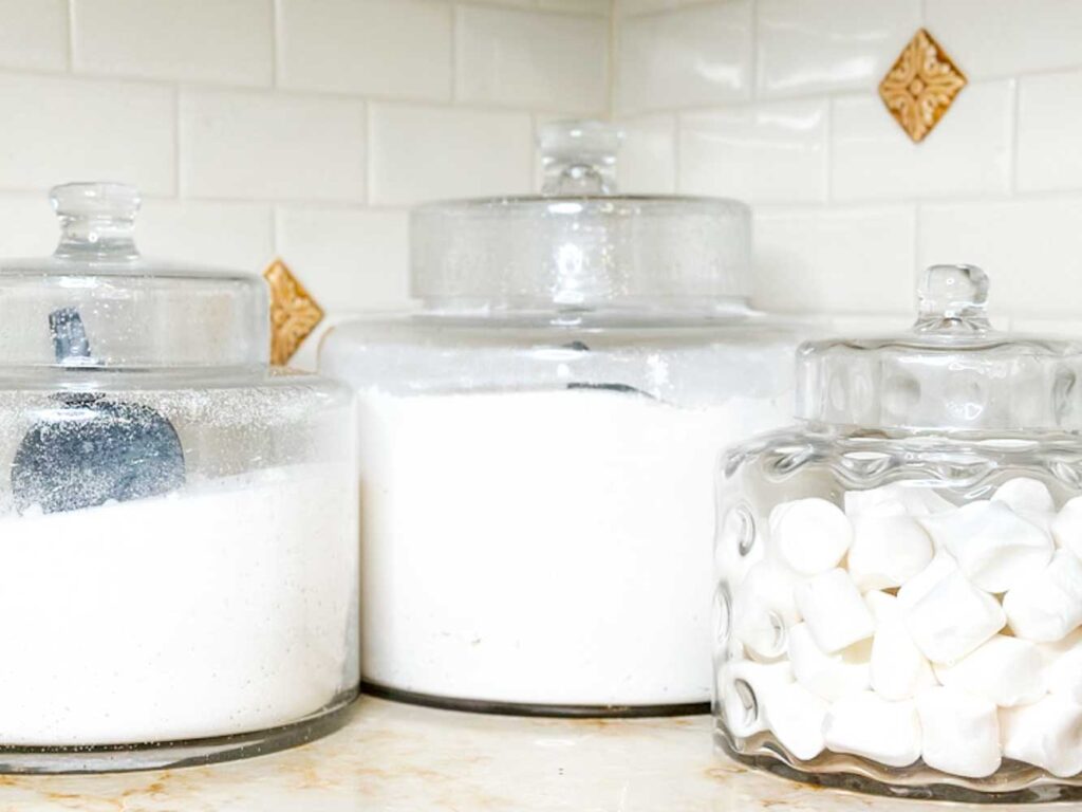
The white subway tile @ (272, 146) has a depth from the camera of 1.437 m.
The scene depth at the surface at (647, 411) is 1.197 m.
The distance between the lens and the marshmallow @ (991, 543) is 1.046 m.
From the lens, the glass canister @ (554, 443) is about 1.195 m away.
The distance from the camera to the jar lid @ (582, 238) comes out to 1.245 m.
